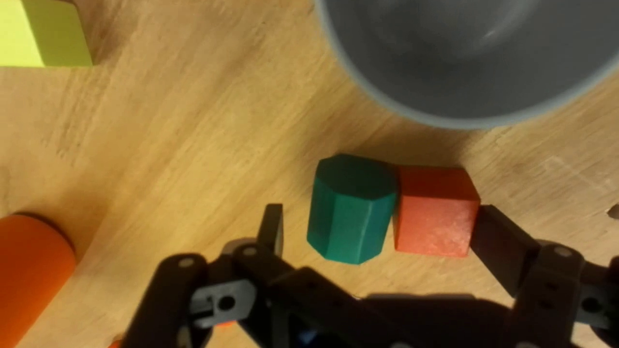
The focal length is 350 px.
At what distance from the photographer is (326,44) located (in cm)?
15.5

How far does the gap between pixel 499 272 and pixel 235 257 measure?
10.2 centimetres

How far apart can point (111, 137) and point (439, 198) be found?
17.3 centimetres

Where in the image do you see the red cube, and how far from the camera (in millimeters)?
(434, 218), 152 millimeters

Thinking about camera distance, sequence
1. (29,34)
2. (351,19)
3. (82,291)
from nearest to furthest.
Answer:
(351,19), (29,34), (82,291)

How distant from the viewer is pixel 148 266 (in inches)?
9.48

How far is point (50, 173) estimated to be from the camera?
0.705ft

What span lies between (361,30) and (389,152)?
6.5 cm

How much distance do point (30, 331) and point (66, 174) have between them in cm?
18.7

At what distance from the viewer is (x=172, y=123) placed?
0.608 feet

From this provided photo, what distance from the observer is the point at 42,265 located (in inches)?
8.44

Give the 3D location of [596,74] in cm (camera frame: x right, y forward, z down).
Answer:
(7.5, 9.3, -2.7)

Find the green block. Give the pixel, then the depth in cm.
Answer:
(353,212), 14.9 cm

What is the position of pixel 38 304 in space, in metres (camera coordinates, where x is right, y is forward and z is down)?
(-0.163, 0.212, 0.077)

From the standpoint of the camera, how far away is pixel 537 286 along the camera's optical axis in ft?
0.30

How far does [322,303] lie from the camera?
0.09 metres

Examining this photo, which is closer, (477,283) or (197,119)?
(197,119)

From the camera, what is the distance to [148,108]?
183 mm

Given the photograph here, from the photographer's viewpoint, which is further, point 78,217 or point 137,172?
point 78,217
